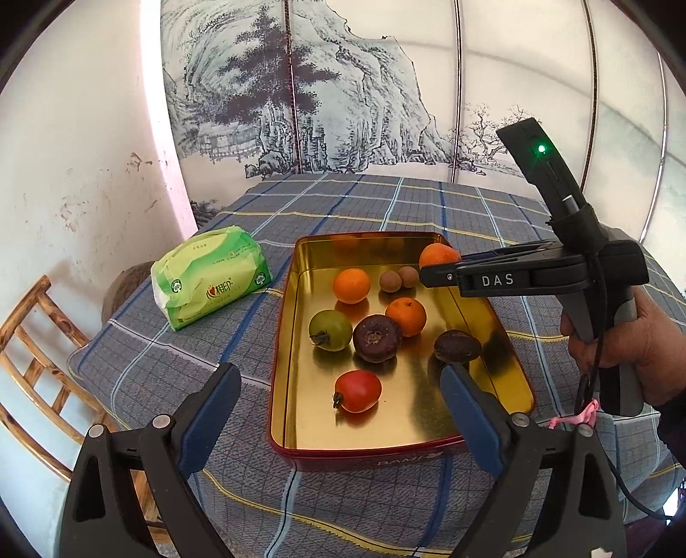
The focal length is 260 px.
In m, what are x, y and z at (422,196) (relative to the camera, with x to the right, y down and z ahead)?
(0.180, -0.209, 0.536)

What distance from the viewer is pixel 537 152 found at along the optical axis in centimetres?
10.0

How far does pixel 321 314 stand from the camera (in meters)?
0.224

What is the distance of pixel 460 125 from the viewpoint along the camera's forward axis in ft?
2.034

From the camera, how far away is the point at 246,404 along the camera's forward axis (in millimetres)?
192

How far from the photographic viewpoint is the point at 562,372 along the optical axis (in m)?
0.189

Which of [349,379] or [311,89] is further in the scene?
[311,89]

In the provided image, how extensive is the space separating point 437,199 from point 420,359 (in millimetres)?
419

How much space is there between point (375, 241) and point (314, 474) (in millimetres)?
252

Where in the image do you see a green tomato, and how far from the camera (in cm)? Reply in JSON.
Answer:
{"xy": [329, 330], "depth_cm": 21.6}

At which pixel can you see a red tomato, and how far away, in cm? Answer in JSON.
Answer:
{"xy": [358, 390], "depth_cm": 17.6}

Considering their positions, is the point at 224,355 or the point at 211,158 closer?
the point at 224,355

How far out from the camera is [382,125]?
0.666 m

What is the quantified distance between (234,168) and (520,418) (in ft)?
3.199

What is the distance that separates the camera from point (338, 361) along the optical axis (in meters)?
0.227

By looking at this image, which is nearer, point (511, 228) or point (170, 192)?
point (511, 228)

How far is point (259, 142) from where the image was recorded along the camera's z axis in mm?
735

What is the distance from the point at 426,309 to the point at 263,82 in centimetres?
79.9

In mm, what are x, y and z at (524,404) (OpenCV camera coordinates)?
(129, 80, 141)
